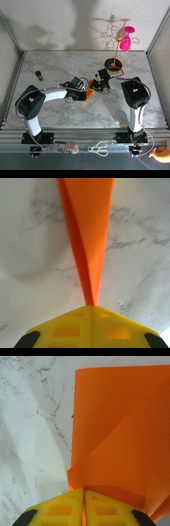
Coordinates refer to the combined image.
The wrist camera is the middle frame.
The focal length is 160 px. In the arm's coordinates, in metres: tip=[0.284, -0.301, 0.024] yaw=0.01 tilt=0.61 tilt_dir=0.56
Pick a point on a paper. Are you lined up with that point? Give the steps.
Paper: pixel (89, 227)
Where the gripper would land, going straight down: (78, 302)
Error right in the image ≈ 0.007 m
Error up in the image ≈ 0.050 m
Image right, in the arm's axes = (cos(yaw), sin(yaw)) = (cos(0.01), sin(0.01)) = (1.000, 0.010)
Image up, in the arm's axes = (-sin(yaw), cos(yaw)) = (-0.010, 1.000)
Move = error right × image right + error up × image up = 0.007 × (1.000, 0.010) + 0.050 × (-0.010, 1.000) = (0.007, 0.050) m
Target = tip + move = (0.284, -0.301) + (0.007, 0.050) = (0.291, -0.251) m
Distance to move = √(0.007² + 0.050²) = 0.050 m
Lined up (within 0.02 m)? 0.050 ≥ 0.02, so no
